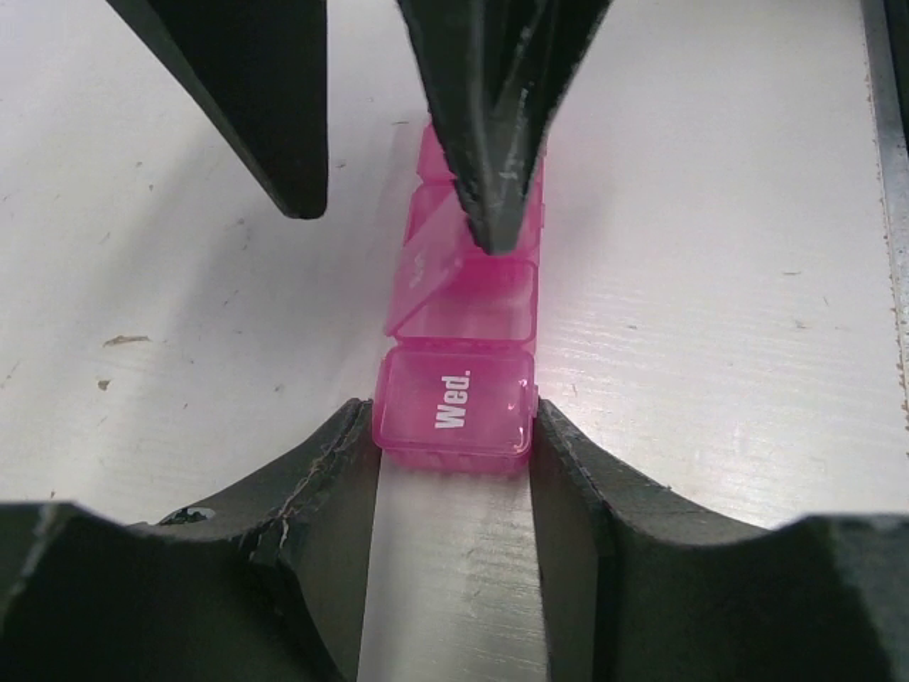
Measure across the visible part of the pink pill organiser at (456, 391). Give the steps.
Real size ≈ 4.0 cm
Edges: (393, 292), (536, 313)
Apparent size = √((536 − 393)² + (313 − 292)²) = 145 px
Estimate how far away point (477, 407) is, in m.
0.13
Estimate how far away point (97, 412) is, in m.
0.17
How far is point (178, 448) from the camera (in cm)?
16.4
